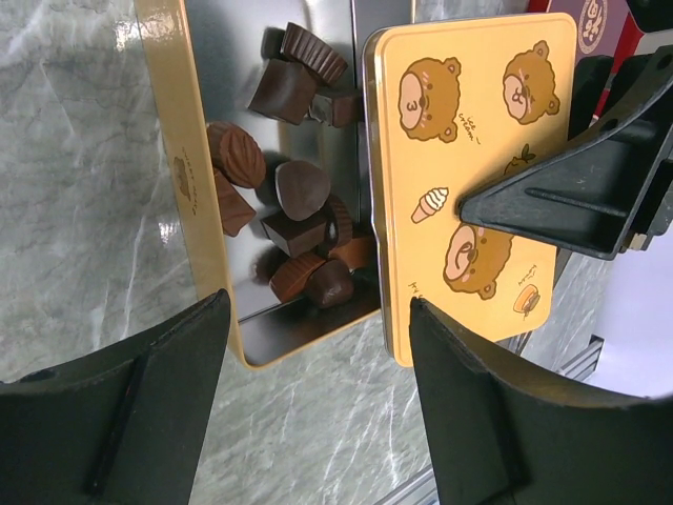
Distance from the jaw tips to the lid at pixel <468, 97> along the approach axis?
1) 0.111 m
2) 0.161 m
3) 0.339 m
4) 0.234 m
1) 0.111 m

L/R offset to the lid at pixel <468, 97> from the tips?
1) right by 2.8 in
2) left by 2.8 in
1) right by 2.8 in

